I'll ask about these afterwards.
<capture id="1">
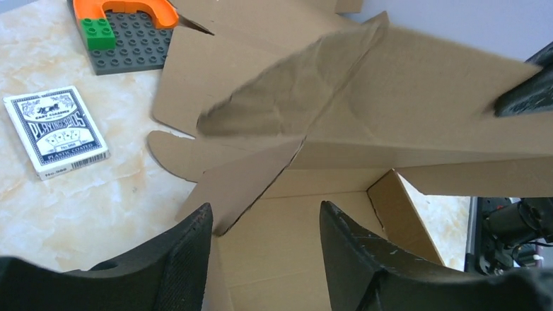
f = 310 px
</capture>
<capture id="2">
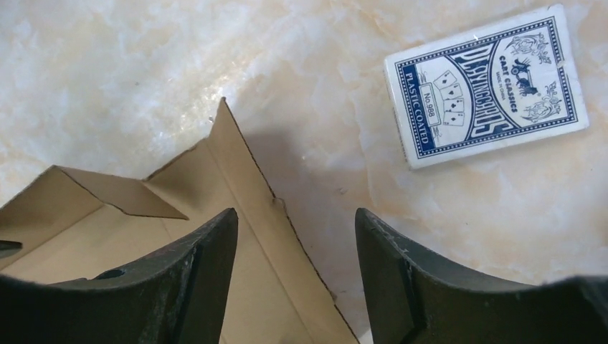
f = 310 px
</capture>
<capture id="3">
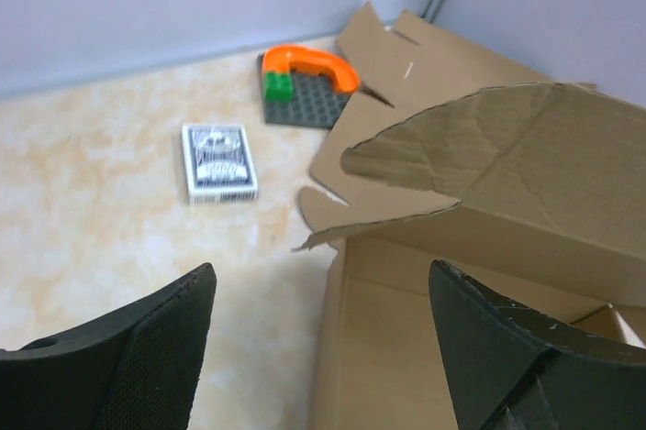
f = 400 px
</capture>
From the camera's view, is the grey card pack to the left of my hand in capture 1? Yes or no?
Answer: Yes
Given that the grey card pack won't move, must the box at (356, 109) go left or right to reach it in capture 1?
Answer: Left
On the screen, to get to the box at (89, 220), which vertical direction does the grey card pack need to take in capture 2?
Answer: Down
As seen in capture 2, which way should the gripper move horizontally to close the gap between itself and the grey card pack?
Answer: Right
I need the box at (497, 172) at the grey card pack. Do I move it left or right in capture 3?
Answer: Left
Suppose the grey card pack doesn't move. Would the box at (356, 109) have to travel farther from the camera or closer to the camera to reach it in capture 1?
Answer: Farther
